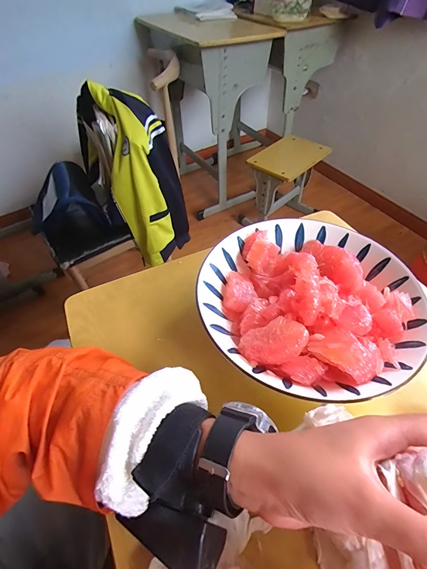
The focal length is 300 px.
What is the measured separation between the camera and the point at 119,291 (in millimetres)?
364

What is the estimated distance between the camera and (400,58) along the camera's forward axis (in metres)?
1.351

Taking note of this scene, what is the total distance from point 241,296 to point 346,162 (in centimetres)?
195.9

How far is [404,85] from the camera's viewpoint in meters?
1.445

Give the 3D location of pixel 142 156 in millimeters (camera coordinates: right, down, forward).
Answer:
(-186, -336, 791)

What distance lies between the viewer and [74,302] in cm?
35.1

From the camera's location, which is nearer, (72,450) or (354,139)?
(72,450)

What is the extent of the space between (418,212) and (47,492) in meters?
2.112

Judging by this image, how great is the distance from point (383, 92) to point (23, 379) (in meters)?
1.906

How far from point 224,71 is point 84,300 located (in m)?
1.163

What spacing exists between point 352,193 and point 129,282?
1644 mm

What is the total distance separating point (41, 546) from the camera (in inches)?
14.83

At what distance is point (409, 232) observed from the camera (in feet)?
5.039

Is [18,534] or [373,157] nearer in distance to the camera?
[18,534]

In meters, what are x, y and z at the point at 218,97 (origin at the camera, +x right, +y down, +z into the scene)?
(0.020, -0.746, 1.202)

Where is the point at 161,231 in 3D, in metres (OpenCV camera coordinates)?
(-0.167, -0.173, 0.976)

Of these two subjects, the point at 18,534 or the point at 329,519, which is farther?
the point at 18,534

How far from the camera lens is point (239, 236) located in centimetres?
33.4

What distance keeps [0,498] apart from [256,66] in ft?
4.859

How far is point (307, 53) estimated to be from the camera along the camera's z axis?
4.236ft

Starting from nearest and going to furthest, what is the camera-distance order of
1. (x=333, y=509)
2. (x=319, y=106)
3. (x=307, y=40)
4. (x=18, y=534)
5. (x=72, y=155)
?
(x=333, y=509)
(x=18, y=534)
(x=307, y=40)
(x=319, y=106)
(x=72, y=155)

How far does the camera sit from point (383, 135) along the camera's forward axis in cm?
169.2

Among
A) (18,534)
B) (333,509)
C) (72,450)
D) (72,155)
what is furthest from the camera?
(72,155)
